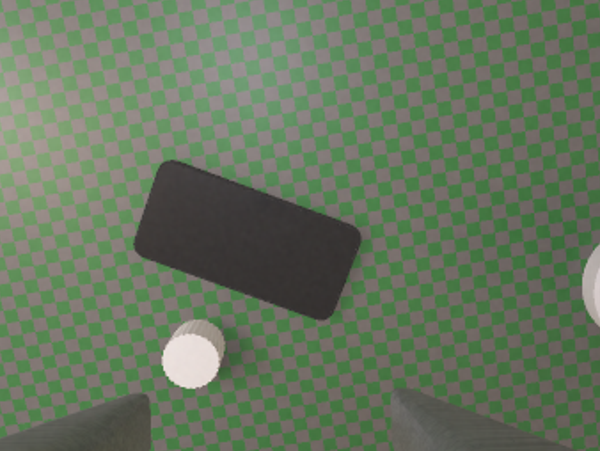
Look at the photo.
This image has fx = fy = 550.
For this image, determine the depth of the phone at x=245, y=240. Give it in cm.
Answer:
About 39.5 cm
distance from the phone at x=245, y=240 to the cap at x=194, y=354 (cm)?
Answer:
About 8.7 cm
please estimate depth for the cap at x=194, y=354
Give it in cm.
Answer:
About 38.7 cm
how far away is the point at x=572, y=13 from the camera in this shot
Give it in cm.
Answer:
About 37.6 cm
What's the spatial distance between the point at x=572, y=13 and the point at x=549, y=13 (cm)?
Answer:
About 1.6 cm
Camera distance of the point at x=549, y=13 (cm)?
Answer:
About 37.6 cm
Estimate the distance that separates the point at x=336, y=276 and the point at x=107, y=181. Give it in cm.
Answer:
About 17.9 cm
